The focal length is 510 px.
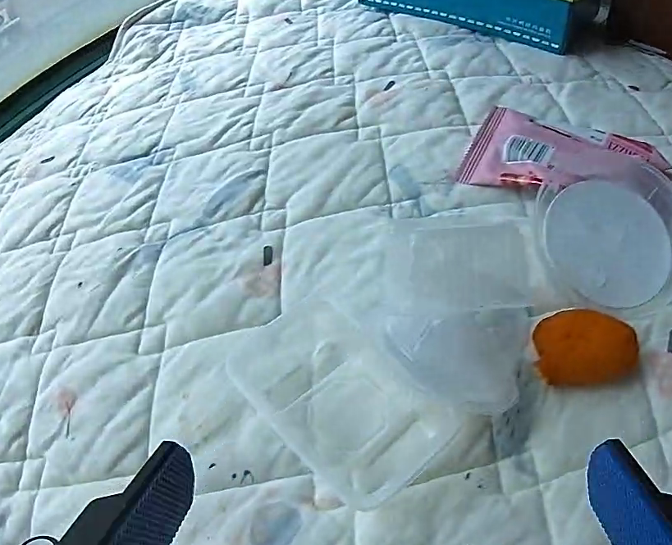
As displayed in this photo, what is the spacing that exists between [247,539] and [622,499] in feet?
0.494

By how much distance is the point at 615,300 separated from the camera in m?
0.230

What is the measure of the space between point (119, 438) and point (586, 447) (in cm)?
21.3

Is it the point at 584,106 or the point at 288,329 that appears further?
the point at 584,106

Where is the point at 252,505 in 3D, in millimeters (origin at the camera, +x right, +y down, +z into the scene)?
(-36, 95, 191)

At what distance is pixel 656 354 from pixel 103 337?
28.7cm

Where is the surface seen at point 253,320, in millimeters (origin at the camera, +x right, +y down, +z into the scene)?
(-42, 23, 251)

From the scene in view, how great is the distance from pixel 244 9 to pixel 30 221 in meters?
0.336

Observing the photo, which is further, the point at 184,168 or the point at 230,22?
the point at 230,22

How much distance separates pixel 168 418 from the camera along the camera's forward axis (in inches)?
8.70

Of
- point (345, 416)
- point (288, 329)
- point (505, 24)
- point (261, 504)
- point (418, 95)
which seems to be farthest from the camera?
point (505, 24)

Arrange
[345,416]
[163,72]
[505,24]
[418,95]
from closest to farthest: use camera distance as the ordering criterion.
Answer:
1. [345,416]
2. [418,95]
3. [505,24]
4. [163,72]

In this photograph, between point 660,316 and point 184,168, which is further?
point 184,168

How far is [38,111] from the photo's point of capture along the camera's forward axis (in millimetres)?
449

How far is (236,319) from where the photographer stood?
25.2cm

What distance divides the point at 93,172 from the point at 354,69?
0.226 m

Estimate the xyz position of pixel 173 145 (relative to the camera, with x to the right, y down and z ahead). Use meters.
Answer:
(-0.124, -0.097, 0.361)

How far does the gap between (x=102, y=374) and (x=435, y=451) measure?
17.0 centimetres

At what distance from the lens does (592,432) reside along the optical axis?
19.1 cm

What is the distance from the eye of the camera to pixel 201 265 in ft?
0.910

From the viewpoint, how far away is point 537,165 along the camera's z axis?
0.885 feet

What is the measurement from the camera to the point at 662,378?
0.656ft

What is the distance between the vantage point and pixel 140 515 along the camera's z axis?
0.083 metres
